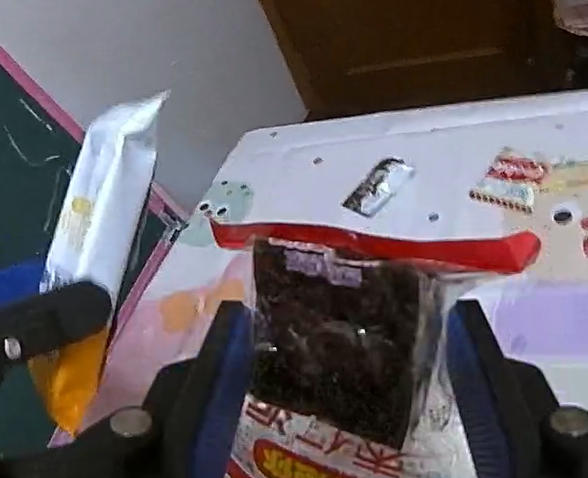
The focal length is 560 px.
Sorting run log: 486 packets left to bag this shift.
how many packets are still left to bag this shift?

486 packets

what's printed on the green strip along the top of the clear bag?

The strip is red, not green.

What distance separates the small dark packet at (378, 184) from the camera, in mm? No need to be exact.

Depth: 599 mm.

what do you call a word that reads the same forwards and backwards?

It's called a palindrome.

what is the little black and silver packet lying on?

A white surface with cartoon prints

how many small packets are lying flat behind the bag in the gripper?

There are two small packets lying there.

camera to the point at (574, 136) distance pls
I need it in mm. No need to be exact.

Maybe 522 mm.

